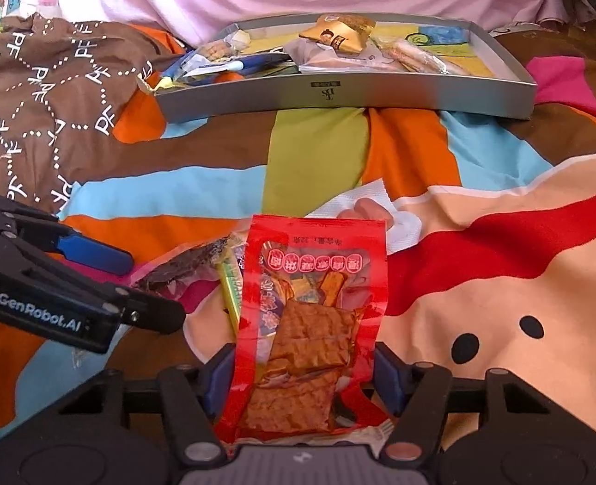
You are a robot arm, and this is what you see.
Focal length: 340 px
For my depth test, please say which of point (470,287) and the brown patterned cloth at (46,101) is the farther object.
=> brown patterned cloth at (46,101)
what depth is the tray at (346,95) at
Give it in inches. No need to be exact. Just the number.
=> 11
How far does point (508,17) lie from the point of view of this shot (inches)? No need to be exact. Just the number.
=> 15
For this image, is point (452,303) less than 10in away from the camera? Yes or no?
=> Yes.
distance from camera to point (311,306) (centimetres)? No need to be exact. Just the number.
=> 15
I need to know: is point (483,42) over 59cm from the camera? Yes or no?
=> No.
